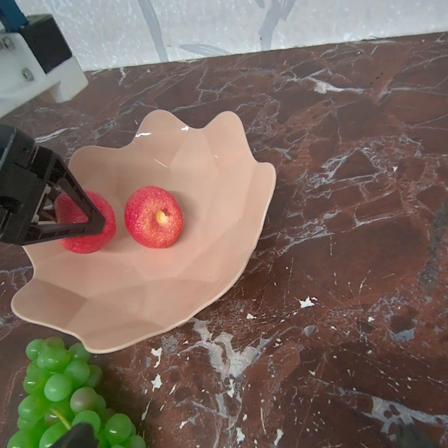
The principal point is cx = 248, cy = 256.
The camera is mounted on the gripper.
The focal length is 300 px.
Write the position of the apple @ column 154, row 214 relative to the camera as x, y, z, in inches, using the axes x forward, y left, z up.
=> [11.6, 3.3, 1.8]
